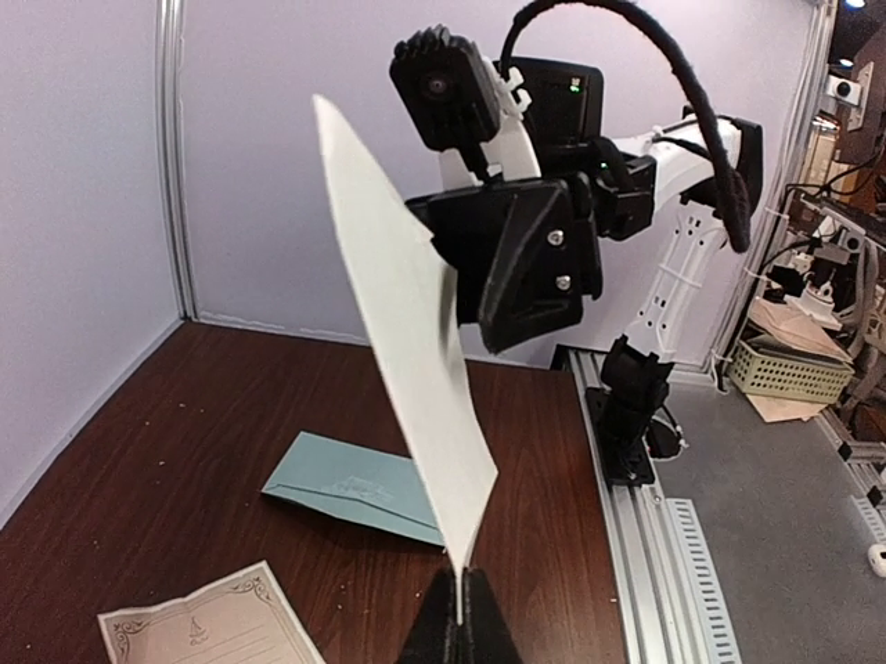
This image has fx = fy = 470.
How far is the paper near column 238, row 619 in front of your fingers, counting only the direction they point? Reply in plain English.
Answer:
14.7 cm.
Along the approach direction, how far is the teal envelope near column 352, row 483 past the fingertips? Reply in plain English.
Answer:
33.7 cm or so.
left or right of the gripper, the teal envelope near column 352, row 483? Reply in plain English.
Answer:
Left, no doubt.
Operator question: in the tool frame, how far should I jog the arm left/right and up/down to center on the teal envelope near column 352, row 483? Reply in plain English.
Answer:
The gripper should go 12.3 cm left and 26.7 cm down.
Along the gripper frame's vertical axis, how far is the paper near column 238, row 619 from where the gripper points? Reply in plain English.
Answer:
I'd say 28.4 cm down.
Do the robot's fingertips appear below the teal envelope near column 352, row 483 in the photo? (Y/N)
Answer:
Y.
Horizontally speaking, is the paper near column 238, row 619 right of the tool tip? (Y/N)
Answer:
N
